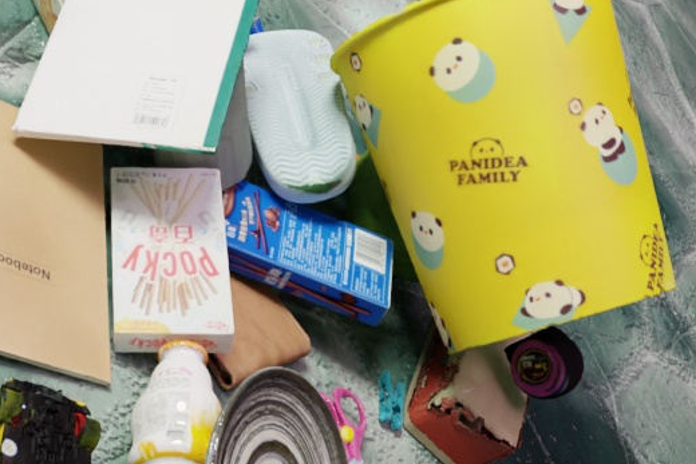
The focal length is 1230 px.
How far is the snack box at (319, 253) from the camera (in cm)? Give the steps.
Edge pixels: (226, 222), (391, 285)
Real size: about 14.2 cm
Apparent size = sqrt((391 - 226)^2 + (285 - 222)^2) = 177 px
Depth = focal length * real size / apparent size = 1230 * 14.2 / 177 = 98.7 cm
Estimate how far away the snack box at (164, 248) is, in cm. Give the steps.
Edge pixels: (154, 166), (156, 351)
Real size: about 13.6 cm
Apparent size = sqrt((156 - 154)^2 + (351 - 166)^2) = 185 px
Depth = focal length * real size / apparent size = 1230 * 13.6 / 185 = 90.4 cm
